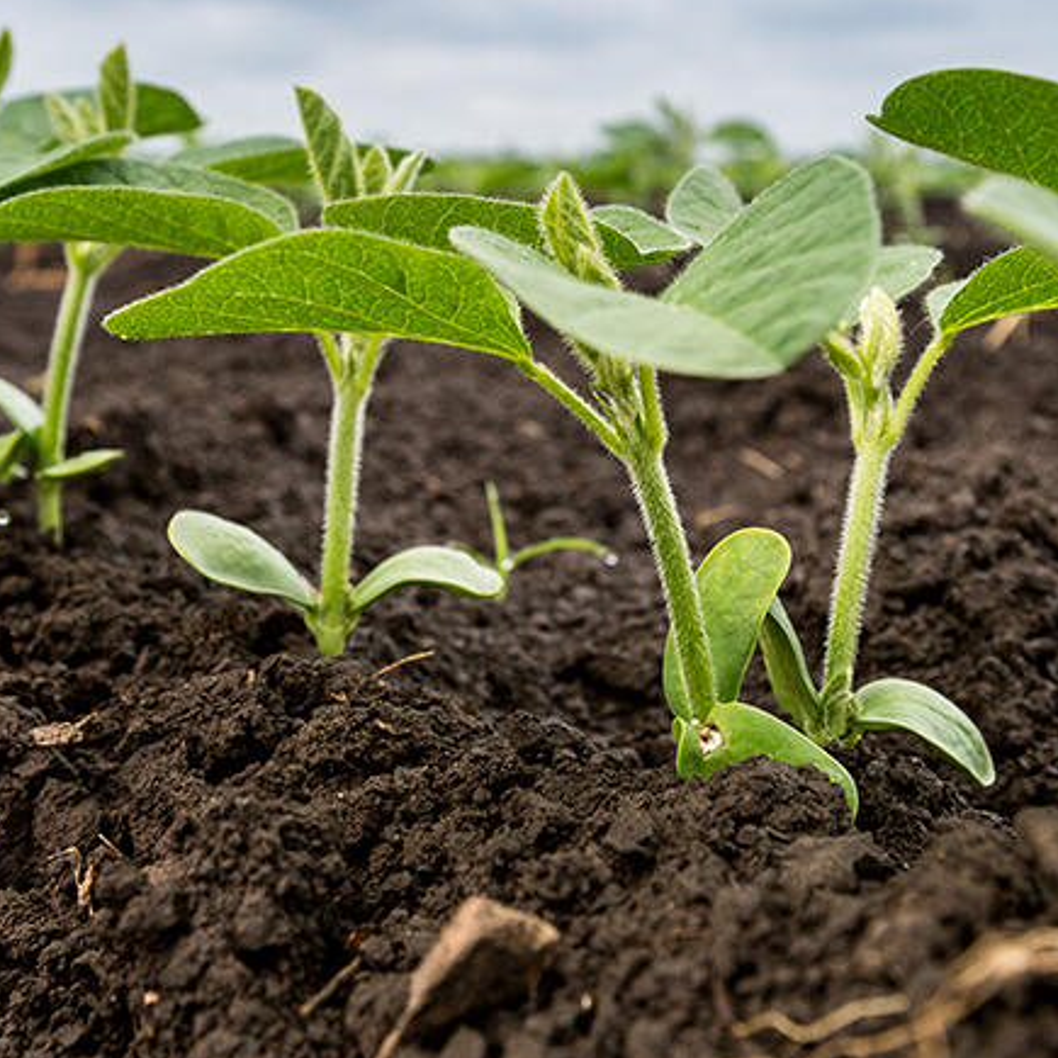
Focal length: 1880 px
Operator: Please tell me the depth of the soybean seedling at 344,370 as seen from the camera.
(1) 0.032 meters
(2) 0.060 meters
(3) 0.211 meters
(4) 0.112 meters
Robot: 3
